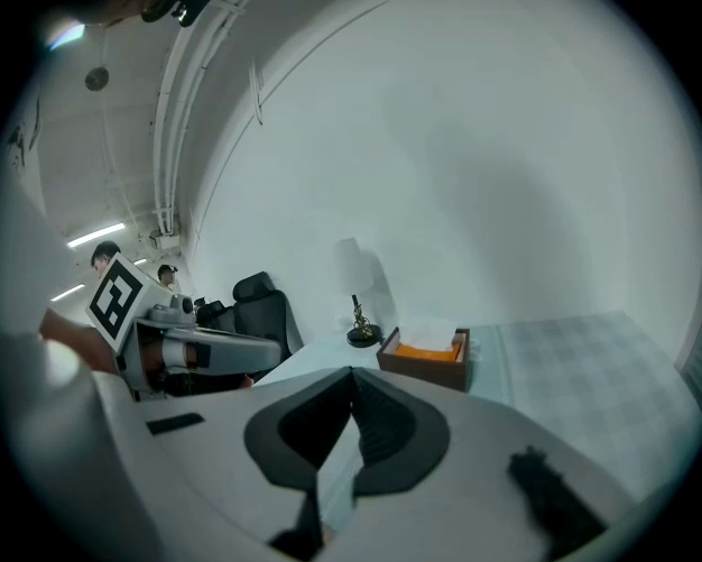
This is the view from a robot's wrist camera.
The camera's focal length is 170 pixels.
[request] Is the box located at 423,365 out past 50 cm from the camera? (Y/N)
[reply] N
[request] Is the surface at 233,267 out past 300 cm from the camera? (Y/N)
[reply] N
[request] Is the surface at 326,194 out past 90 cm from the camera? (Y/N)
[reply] N
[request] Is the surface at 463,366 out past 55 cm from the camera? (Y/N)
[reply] N
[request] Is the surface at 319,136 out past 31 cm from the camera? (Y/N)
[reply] Y
